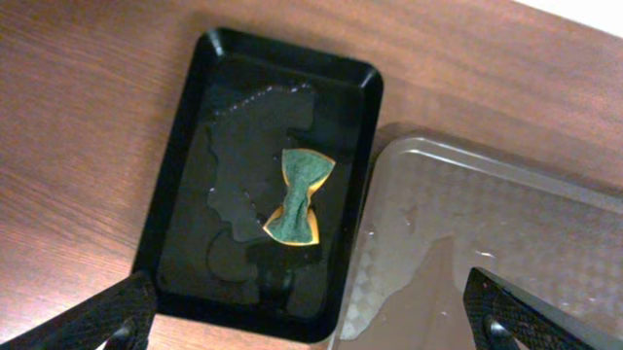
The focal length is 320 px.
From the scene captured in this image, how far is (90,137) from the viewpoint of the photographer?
323 mm

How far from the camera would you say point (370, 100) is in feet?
1.117

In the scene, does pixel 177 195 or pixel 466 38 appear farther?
pixel 466 38

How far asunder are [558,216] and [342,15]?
33.8 centimetres

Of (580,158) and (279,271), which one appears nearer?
(279,271)

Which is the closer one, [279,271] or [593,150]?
[279,271]

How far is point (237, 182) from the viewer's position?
330 millimetres

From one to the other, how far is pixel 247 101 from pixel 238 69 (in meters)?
0.038

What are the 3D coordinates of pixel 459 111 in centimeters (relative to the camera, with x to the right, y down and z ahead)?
(16.9, -7.4, 36.2)

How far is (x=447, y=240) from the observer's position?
0.340 meters

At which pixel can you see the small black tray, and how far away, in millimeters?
(176, 195), 321 millimeters

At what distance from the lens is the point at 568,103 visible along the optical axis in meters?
0.376

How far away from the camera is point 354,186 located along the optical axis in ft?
1.081

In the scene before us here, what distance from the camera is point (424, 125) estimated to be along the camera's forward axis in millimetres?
357

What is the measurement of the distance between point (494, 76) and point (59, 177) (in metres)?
0.489

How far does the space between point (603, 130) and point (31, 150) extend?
63.6cm

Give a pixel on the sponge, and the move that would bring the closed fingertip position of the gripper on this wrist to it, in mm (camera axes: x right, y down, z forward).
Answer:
(299, 195), offset (-12, -14, 208)

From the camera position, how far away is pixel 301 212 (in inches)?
11.90

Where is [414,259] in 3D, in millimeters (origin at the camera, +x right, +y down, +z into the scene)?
(107, 88, 334)
